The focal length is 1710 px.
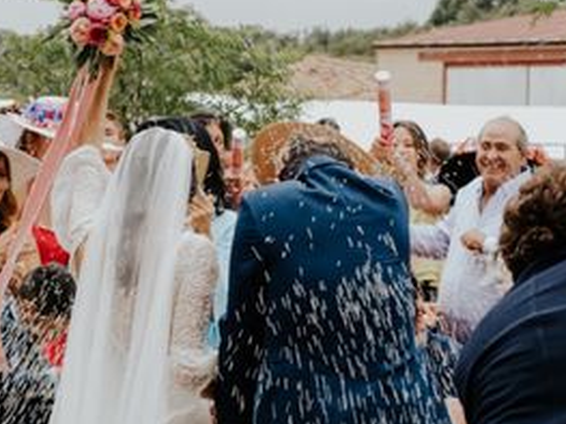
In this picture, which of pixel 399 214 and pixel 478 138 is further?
pixel 478 138

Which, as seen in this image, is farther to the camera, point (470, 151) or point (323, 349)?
point (470, 151)

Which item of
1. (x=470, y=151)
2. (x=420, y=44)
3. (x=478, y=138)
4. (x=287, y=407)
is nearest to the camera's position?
(x=287, y=407)

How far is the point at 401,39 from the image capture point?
71.6 metres

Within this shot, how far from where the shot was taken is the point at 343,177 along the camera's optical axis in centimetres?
557

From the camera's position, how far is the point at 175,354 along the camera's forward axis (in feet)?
19.0

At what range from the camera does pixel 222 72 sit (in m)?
18.5

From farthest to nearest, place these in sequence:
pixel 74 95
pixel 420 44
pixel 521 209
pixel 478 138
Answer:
pixel 420 44
pixel 478 138
pixel 74 95
pixel 521 209

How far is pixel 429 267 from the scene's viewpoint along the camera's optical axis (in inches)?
883

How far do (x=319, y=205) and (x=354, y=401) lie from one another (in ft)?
2.07

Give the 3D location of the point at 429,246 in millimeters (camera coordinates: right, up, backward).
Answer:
(824, -196, -9758)

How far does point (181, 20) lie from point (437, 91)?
2073 inches

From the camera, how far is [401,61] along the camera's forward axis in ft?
232

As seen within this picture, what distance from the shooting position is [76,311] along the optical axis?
235 inches

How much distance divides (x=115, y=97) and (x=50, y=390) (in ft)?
32.3

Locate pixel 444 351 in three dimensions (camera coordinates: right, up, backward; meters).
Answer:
(0.82, -0.72, -8.81)

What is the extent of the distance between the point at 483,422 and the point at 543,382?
0.21 m

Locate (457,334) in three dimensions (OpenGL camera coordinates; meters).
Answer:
(0.94, -0.66, -9.31)

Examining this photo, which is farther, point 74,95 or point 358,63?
point 358,63

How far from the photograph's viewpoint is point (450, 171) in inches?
472

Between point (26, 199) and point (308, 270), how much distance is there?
252 centimetres

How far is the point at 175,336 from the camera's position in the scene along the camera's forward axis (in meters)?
5.80

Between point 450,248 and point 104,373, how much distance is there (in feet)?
13.1
